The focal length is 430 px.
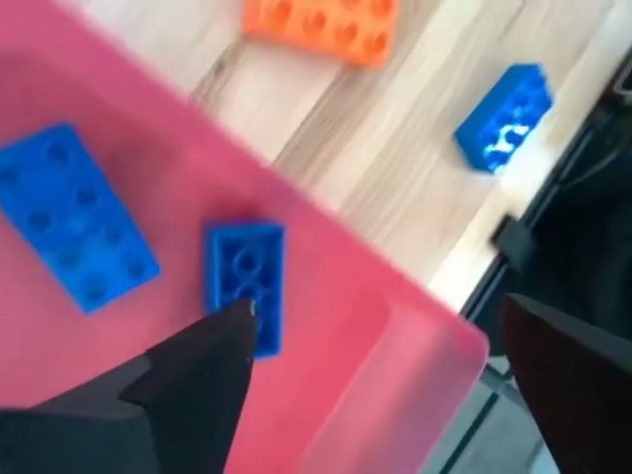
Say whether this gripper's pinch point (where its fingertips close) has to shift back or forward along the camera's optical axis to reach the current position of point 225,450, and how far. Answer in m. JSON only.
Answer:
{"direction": "back", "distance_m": 0.023}

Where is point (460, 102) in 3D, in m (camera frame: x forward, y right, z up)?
(0.265, 0.091, 0.085)

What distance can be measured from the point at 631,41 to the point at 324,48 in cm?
30.3

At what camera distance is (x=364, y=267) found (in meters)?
0.25

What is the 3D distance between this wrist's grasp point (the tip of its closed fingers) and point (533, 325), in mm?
37

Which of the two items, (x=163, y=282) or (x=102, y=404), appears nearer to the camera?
(x=102, y=404)

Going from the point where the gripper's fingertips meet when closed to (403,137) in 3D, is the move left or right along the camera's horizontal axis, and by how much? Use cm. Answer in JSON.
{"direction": "right", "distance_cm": 3.6}

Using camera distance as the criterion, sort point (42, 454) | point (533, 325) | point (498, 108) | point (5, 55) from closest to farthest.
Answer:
point (42, 454) < point (533, 325) < point (5, 55) < point (498, 108)

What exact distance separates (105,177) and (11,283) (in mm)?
56

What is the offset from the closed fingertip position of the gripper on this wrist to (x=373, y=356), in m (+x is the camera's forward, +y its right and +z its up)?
(0.174, 0.022, -0.060)

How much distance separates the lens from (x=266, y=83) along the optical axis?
0.20 meters

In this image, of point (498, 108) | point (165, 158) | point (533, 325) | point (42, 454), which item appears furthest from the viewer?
point (498, 108)

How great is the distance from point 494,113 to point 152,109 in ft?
0.64

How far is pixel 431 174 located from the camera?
0.888ft

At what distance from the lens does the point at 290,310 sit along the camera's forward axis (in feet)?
0.79

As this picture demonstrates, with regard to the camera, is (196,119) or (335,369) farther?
(335,369)

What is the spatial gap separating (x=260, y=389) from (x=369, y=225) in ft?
0.38

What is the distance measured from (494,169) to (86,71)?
0.761 ft

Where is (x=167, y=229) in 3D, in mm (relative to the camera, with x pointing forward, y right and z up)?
(198, -67, 3)

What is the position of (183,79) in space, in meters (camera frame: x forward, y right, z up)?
(0.183, -0.056, 0.066)

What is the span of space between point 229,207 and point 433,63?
14.5cm

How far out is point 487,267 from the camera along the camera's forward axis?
328 millimetres

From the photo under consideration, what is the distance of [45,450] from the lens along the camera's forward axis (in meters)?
0.04

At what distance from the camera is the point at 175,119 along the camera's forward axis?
182 millimetres

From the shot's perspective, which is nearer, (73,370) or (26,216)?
(26,216)

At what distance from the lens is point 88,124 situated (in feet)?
0.56

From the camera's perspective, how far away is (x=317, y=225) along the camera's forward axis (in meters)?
0.23
